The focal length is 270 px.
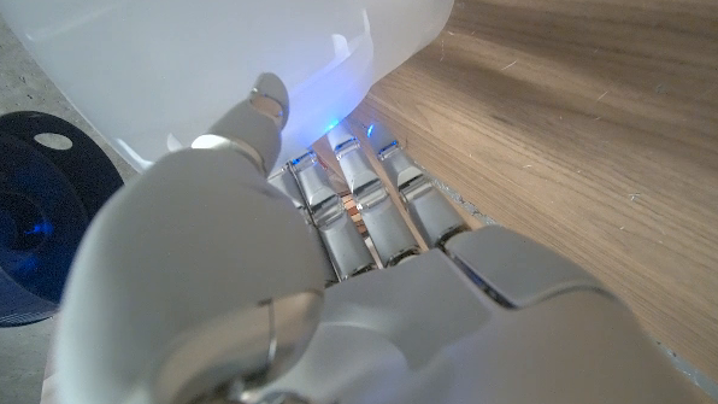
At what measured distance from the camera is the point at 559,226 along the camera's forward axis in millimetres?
268

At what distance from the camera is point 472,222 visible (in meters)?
0.380

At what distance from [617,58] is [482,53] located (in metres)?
0.097

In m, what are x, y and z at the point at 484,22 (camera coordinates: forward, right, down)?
(0.228, 0.105, -0.137)

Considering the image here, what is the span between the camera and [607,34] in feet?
0.557

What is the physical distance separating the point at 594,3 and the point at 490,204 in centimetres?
20.3

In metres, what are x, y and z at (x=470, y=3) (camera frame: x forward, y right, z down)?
(0.230, 0.093, -0.153)

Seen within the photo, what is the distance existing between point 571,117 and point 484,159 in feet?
0.325

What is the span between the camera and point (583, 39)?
181 mm

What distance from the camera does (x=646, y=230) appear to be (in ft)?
0.680

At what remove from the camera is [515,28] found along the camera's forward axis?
8.33 inches

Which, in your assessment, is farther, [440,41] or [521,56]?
[440,41]

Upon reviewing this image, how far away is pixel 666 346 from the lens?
0.788 feet

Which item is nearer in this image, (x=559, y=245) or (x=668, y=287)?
(x=668, y=287)

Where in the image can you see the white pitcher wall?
(218, 44)

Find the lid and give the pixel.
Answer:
[27,224]

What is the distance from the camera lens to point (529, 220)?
0.295m

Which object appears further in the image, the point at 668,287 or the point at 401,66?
the point at 401,66

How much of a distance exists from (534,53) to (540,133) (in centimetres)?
6.1
